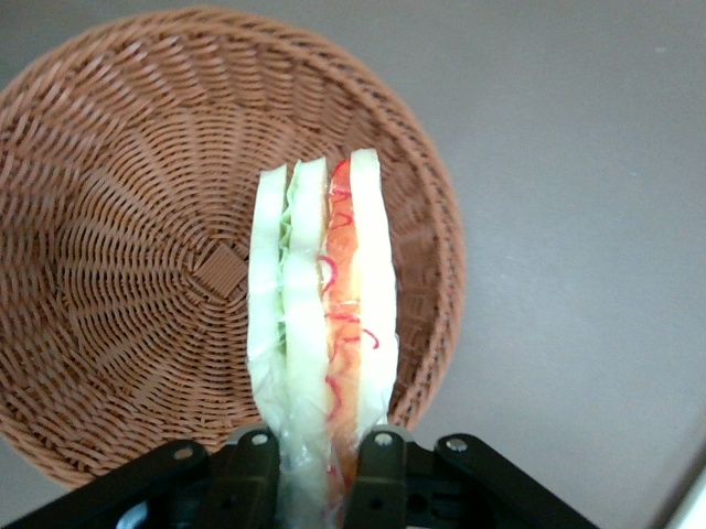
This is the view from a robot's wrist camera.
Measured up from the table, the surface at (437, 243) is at 2.2 in.
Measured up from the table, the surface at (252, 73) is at 1.4 in.
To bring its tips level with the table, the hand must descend 5.5 in.
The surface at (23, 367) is 1.4 in above the table.
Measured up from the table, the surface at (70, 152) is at 0.9 in.
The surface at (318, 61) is 2.4 in above the table.
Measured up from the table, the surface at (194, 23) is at 2.3 in.
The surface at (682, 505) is 0.0 in above the table.
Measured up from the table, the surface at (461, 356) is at 0.0 in.
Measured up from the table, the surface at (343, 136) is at 1.0 in.
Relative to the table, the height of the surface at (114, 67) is 1.7 in.
